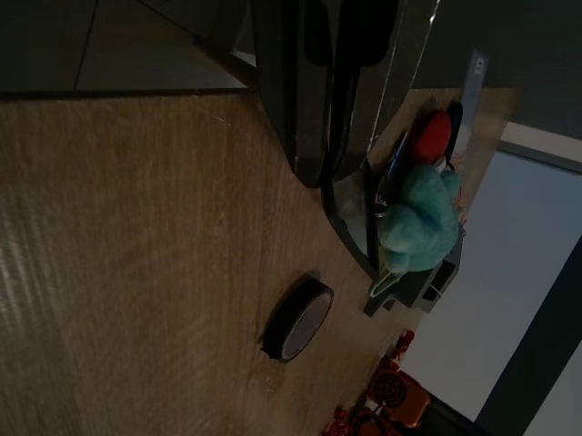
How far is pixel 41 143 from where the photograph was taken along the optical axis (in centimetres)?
7.7

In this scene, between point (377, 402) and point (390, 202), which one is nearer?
point (390, 202)

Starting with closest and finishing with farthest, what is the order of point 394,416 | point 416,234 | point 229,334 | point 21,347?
point 21,347 < point 229,334 < point 416,234 < point 394,416

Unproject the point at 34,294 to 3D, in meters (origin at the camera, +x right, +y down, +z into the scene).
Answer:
(-0.068, 0.019, 0.092)

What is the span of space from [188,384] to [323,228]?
0.344 ft

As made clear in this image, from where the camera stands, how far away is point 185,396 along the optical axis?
0.165m

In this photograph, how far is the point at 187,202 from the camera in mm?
116

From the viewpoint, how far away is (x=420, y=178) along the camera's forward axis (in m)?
0.244

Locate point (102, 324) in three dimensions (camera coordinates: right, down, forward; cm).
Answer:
(-6.0, 3.2, 11.0)

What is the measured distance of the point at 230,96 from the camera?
0.102 m

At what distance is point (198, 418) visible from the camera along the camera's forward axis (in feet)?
0.603

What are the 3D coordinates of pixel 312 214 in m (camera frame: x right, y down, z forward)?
(0.010, -0.004, 0.186)

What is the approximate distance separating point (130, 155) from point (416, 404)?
0.601m

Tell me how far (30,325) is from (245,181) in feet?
0.255

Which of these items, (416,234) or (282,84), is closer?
(282,84)

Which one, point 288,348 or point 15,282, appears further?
point 288,348

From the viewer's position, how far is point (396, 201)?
254mm

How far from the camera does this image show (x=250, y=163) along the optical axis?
0.410 ft

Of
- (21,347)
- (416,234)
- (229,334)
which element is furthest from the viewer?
(416,234)

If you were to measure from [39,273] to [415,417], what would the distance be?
23.55 inches

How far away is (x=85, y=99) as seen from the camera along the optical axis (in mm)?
80

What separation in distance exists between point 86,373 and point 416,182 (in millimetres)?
214
